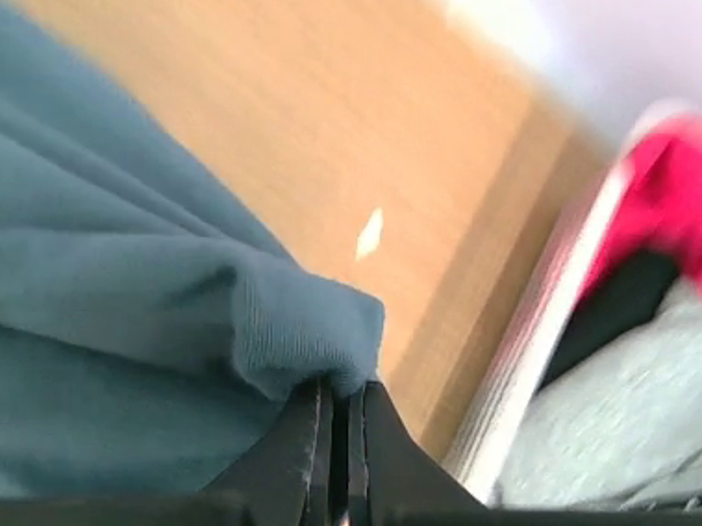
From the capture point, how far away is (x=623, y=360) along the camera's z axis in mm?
475

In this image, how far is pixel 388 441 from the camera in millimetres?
104

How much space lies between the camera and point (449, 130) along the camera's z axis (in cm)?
54.1

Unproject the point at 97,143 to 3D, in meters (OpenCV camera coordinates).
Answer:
(-0.071, -0.033, 0.205)

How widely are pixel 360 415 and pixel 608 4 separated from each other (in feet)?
1.62

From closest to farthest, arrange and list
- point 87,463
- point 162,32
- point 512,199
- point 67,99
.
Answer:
point 87,463, point 67,99, point 162,32, point 512,199

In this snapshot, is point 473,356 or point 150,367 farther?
point 473,356

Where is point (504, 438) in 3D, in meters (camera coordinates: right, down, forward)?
(0.086, 0.098, 0.398)

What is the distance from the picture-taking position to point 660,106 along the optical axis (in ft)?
1.91

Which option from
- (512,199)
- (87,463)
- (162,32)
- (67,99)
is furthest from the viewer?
(512,199)

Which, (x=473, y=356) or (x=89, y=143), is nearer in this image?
(x=89, y=143)

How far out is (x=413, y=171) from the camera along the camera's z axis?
20.53 inches

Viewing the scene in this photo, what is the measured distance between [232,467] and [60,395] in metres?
0.07

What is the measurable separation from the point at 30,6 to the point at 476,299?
34.2 centimetres

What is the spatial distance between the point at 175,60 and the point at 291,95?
0.08m

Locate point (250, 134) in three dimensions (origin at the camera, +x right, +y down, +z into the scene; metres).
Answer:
(-0.064, -0.082, 0.472)

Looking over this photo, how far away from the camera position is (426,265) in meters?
0.51

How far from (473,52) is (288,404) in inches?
19.13

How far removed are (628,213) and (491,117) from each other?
5.45 inches

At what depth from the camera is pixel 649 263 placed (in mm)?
517

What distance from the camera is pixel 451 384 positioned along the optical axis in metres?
0.51

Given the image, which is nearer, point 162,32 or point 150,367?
point 150,367

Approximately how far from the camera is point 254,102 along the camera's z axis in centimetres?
47.7
